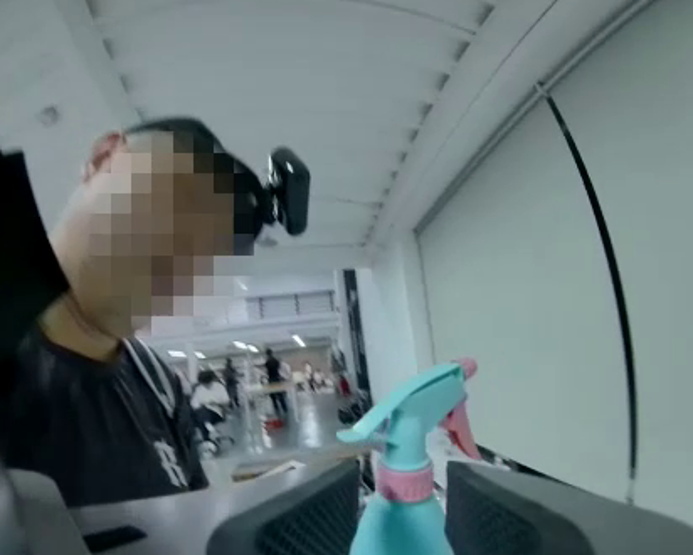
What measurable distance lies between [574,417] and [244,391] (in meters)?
5.538

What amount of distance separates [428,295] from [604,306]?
1.700 m

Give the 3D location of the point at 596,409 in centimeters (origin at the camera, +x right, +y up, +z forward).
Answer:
(112.0, -54.4, 69.2)

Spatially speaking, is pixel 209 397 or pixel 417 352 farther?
pixel 209 397

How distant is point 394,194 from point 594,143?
5.680ft

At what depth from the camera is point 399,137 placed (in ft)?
6.207

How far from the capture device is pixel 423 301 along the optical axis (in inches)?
96.49

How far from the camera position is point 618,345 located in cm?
65.0

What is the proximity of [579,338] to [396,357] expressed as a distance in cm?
220.0

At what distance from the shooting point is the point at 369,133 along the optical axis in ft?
6.116

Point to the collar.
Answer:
[402,480]

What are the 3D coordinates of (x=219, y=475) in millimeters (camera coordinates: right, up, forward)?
(-1777, -2405, 2547)

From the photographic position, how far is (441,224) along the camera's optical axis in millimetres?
2127

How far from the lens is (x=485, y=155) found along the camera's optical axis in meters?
1.502

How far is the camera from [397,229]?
8.716 ft

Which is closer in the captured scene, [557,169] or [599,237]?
[599,237]

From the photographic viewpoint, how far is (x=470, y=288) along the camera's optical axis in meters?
1.737

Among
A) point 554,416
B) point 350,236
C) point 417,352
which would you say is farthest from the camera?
point 350,236
